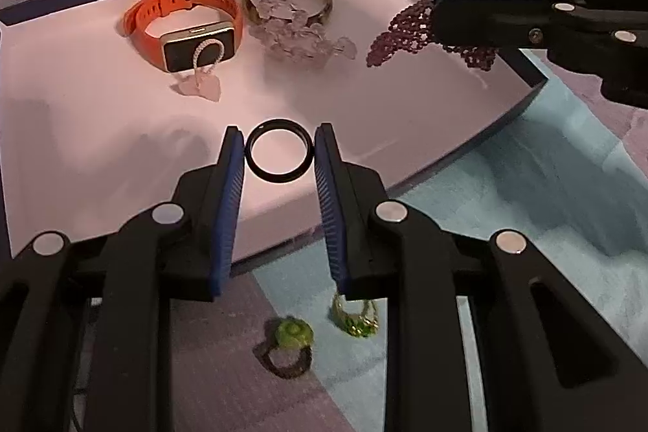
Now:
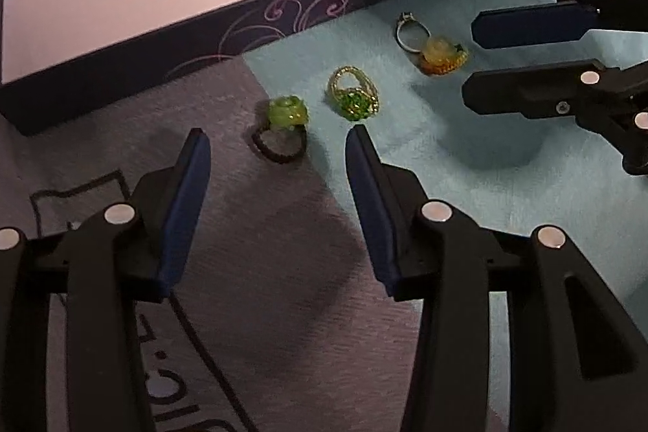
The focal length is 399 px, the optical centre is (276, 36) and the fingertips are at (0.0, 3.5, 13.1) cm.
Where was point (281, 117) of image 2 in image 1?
[288, 339]
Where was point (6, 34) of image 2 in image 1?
[10, 222]
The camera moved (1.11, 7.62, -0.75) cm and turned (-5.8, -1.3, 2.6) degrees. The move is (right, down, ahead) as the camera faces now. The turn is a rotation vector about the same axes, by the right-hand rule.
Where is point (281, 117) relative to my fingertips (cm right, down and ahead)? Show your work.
Same point in image 1: (288, 339)
Lens distortion: too large to triangulate
Depth: about 14.0 cm
Right of the camera = (x - centre x) * depth / focal length = (281 - 276) * 14.0 / 399 = 0.2 cm
Down from the camera = (y - centre y) * depth / focal length = (117 - 36) * 14.0 / 399 = 2.8 cm
From the fingertips = (right, down, depth) - fingertips = (0.2, 2.8, 14.0) - (0.0, 3.5, 13.1) = (0.2, -0.7, 0.9) cm
Is that point where the fingertips would close? maybe
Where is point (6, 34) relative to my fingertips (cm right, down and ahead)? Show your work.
Same point in image 1: (10, 222)
Lens distortion: too large to triangulate
Depth: about 15.5 cm
Right of the camera: about -12.6 cm
Down from the camera: about -0.1 cm
From the fingertips = (right, down, depth) - fingertips = (-12.6, -0.1, 15.5) - (0.0, 3.5, 13.1) = (-12.6, -3.6, 2.4) cm
Is that point where the fingertips would close? no
